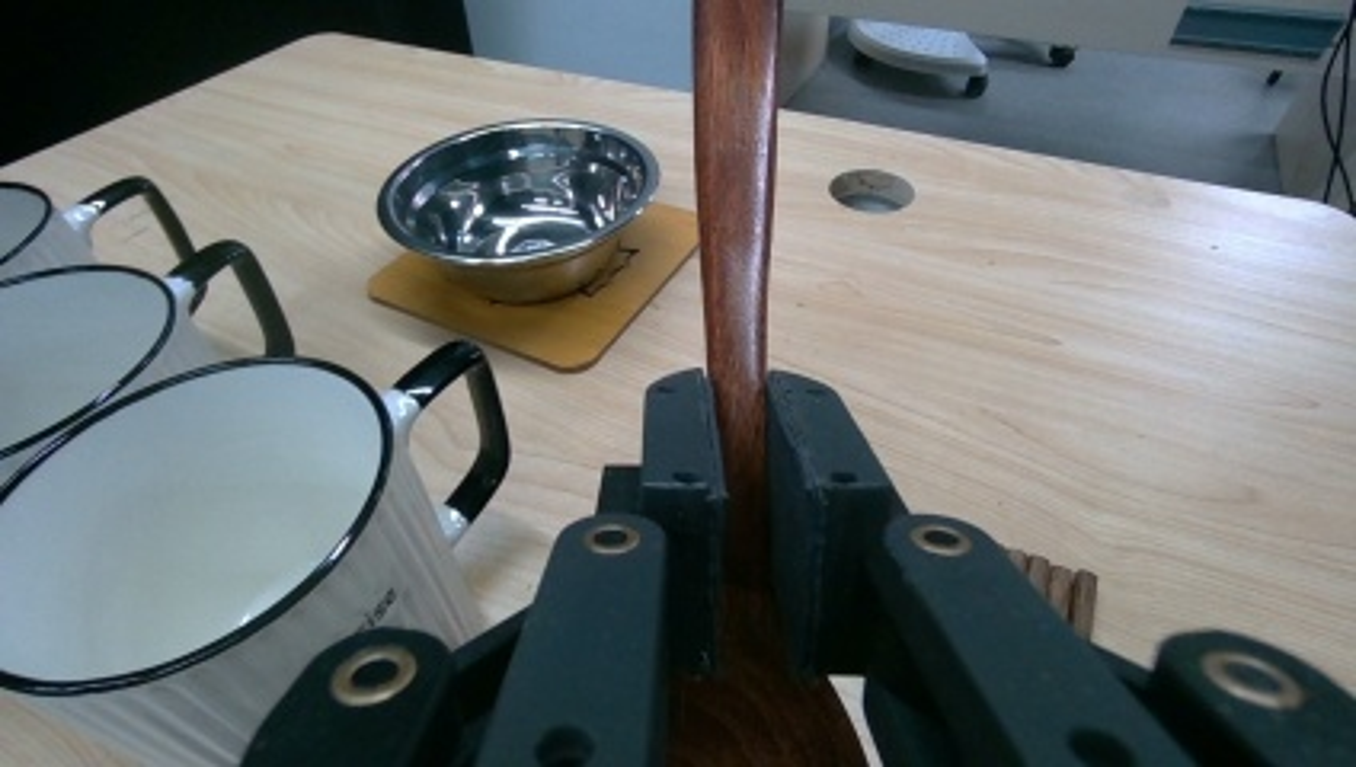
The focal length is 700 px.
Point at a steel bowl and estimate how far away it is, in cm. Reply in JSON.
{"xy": [516, 199], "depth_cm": 37.6}
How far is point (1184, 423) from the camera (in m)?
0.28
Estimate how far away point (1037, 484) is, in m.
0.26
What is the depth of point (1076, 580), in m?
0.23
